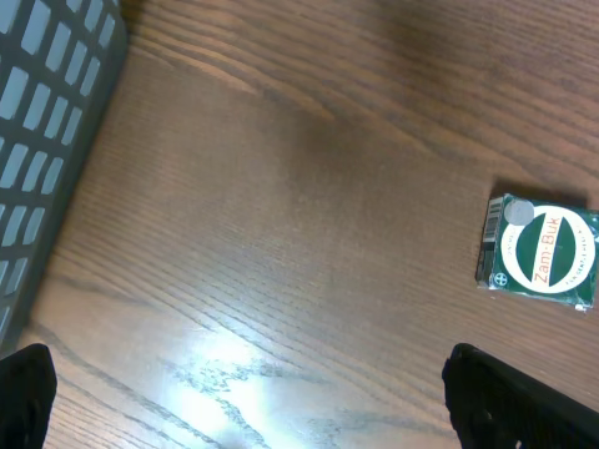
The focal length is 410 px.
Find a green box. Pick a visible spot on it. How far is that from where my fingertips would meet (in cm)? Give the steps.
Where the fingertips would meet: at (240, 369), depth ≈ 9.5 cm
Green box: at (543, 236), depth ≈ 25.7 cm
Ahead = object depth - fingertip depth = 25.7 - 9.5 = 16.2 cm
Right of the fingertips ≈ 19.2 cm
Down from the fingertips ≈ -2.7 cm
Total distance = √(ahead² + right² + down²) = √(16.2² + 19.2² + (-2.7)²) = 25.3 cm
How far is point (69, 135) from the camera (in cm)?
27.6
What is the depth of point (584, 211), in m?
0.256
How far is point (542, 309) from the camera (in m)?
0.278
